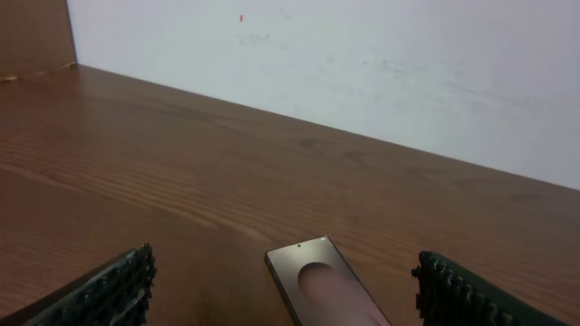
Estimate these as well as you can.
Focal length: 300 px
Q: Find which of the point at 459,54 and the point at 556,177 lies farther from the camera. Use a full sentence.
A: Between the point at 459,54 and the point at 556,177, the greater distance from the camera belongs to the point at 556,177.
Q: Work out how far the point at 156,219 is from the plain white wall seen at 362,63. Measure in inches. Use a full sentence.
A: The 3D distance between the point at 156,219 and the plain white wall seen at 362,63 comes to 17.4 inches.
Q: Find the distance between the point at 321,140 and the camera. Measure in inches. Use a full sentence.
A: Looking through the camera, the point at 321,140 is about 21.8 inches away.
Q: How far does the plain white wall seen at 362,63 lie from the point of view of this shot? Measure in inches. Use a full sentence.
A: In this image, the depth of the plain white wall seen at 362,63 is roughly 21.7 inches.
